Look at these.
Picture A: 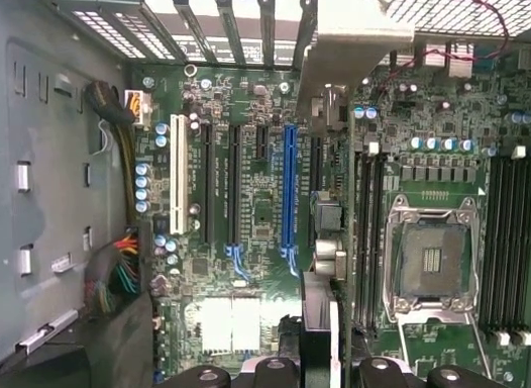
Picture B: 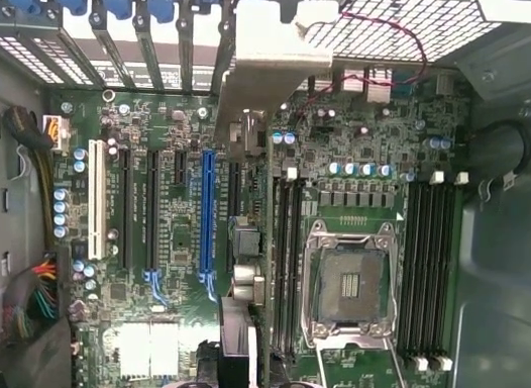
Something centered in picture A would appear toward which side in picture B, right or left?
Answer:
Left
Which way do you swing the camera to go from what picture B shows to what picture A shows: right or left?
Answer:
Left
